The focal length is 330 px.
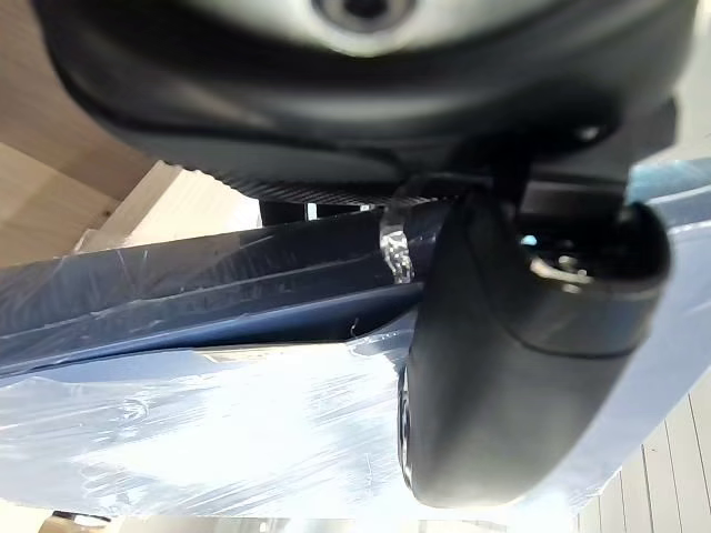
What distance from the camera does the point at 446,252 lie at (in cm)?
6.1

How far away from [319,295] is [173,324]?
38 mm

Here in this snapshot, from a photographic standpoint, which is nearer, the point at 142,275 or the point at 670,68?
the point at 670,68

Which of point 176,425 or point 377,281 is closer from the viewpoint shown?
point 377,281

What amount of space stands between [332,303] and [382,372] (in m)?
0.028

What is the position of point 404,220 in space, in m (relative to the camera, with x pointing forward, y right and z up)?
(0.077, 0.008, 0.015)

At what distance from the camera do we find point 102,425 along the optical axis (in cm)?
10.7

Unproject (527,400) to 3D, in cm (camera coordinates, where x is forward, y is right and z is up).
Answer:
(5.7, 2.7, -2.0)

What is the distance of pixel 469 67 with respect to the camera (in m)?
0.043

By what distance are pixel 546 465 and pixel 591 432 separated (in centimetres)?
8.9

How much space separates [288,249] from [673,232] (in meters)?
0.093

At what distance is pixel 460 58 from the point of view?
0.043 meters

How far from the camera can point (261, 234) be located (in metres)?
0.088

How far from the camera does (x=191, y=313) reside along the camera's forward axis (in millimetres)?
84

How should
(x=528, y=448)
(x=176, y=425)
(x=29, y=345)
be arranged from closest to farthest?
(x=528, y=448), (x=29, y=345), (x=176, y=425)

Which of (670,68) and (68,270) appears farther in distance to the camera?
(68,270)

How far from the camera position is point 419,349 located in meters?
0.073

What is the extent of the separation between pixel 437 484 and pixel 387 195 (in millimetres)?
69

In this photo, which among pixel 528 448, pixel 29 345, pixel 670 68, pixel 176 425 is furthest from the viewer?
pixel 176 425

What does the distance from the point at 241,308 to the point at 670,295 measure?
4.49 inches

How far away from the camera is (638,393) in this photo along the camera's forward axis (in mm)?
118

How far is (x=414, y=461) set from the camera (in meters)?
0.085

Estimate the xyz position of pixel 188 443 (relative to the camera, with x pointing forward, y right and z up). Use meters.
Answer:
(0.121, -0.067, -0.059)
